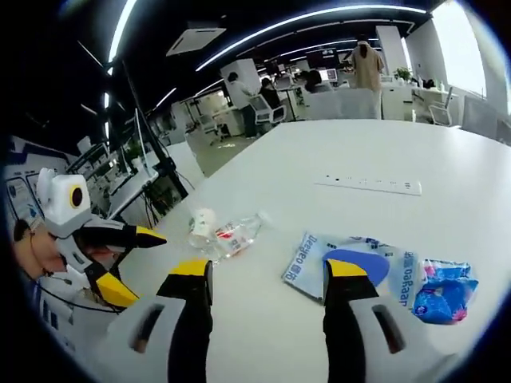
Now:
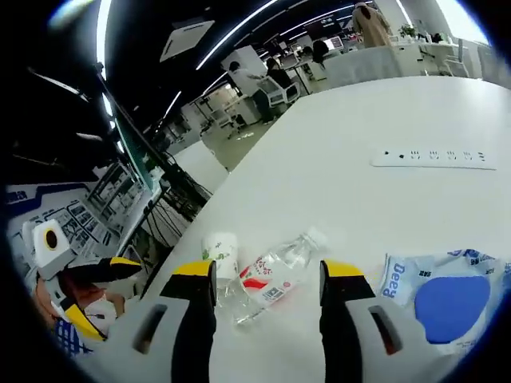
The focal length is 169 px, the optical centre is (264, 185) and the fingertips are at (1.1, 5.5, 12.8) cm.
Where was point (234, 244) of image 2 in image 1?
[212, 217]
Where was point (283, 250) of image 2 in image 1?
[242, 221]
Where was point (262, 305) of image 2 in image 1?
[227, 251]
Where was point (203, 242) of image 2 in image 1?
[191, 213]
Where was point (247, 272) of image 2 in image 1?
[219, 229]
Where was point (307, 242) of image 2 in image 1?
[260, 219]
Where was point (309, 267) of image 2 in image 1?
[258, 236]
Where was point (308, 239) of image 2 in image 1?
[261, 216]
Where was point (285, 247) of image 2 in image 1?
[244, 220]
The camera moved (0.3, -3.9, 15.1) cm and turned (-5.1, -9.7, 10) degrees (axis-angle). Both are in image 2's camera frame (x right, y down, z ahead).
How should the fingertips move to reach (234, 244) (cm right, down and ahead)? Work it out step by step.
Match in image 1: (212, 217)
Lens distortion: small
Corrected for the turn = (212, 217) rotated by (5.1, 9.7, -10) degrees = (247, 207)
Shift in y = 207 - 244 = -37 px
Pixels from centre = 207 - 185 = 22 px
Depth = (focal length * move down - pixels from centre * move ahead) / shift = (169 * (-3.9) - 22 * 15.1) / (-37) = (-659.1 - 332.2) / (-37) = -991.3 / (-37) = 26.8 cm
Right of the camera: about -5.1 cm
Down from the camera: about 9.9 cm
From the fingertips = (right, down, depth) - fingertips = (-5.1, 9.9, 26.8) - (1.1, 5.5, 12.8) = (-6.2, 4.4, 14.0) cm
Between the fingers? no
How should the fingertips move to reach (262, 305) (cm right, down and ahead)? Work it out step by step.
Match in image 1: (227, 251)
Lens distortion: too large to triangulate
Estimated depth: about 17.0 cm
Right of the camera: about -0.3 cm
Down from the camera: about 14.7 cm
From the fingertips = (right, down, depth) - fingertips = (-0.3, 14.7, 17.0) - (1.1, 5.5, 12.8) = (-1.4, 9.2, 4.2) cm
Between the fingers? no
